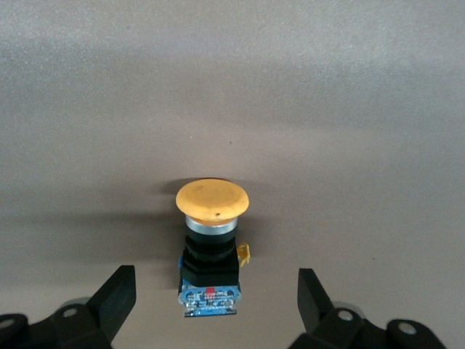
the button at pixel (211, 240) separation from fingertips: 3.6 centimetres
